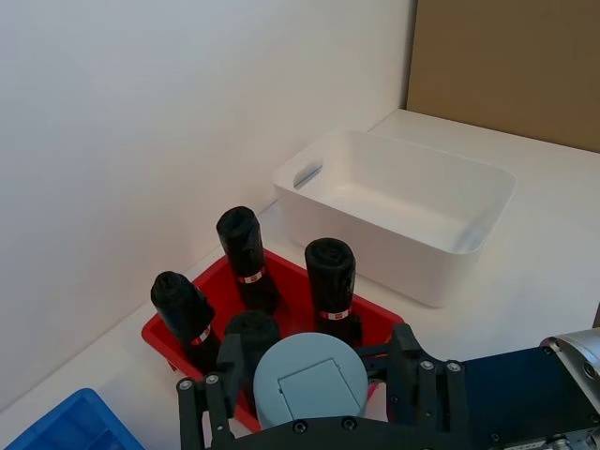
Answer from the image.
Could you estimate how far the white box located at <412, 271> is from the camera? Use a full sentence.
From the viewpoint of this photo, the white box located at <412, 271> is 0.452 metres away.
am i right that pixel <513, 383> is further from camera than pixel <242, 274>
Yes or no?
no
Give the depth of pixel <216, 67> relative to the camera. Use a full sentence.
The photo places pixel <216, 67> at a depth of 0.477 metres.
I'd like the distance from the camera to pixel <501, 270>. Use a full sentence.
The depth of pixel <501, 270> is 0.523 metres.
